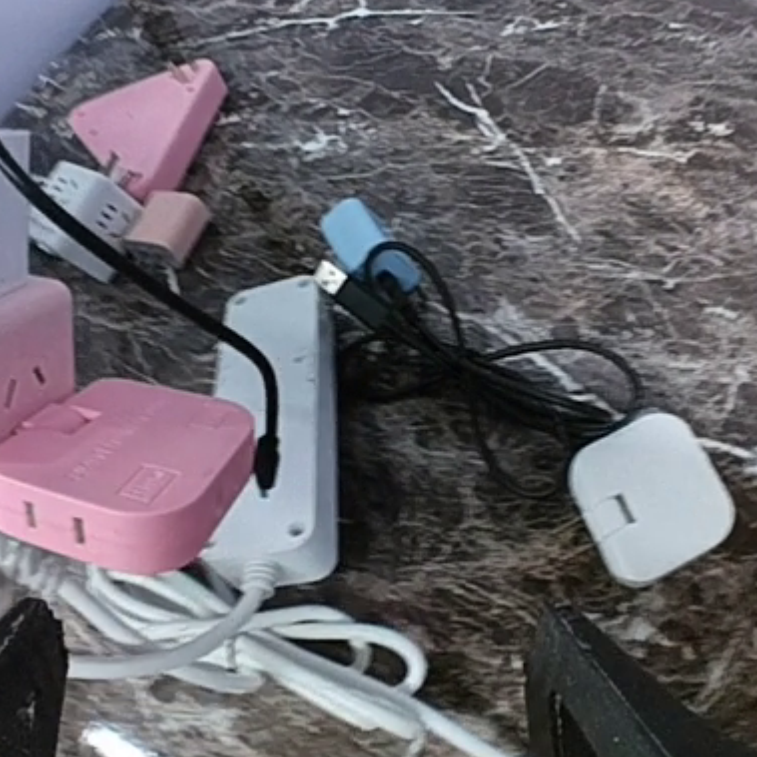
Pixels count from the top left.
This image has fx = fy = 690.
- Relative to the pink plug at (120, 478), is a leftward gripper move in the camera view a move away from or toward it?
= toward
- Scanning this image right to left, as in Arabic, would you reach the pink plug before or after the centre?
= after
